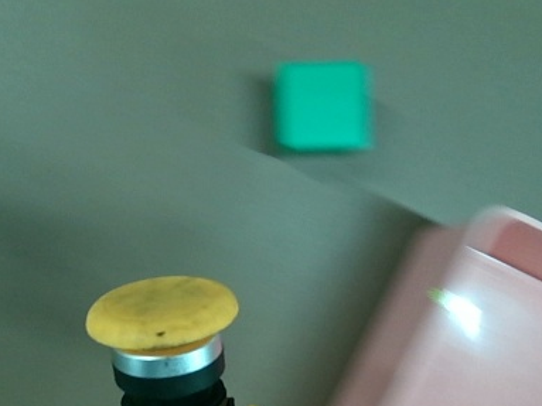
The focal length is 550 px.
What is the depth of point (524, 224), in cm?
27.9
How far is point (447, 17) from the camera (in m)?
0.36
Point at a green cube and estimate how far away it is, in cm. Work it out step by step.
Location: (323, 112)
Opposite edges: (274, 107), (368, 105)
Size in pixels = sqrt((368 - 274)^2 + (107 - 105)^2) = 94 px
Physical size ≈ 5.5 cm
Distance = focal length * physical size / size in pixels = 550 * 5.5 / 94 = 32.2 cm
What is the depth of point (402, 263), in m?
0.38
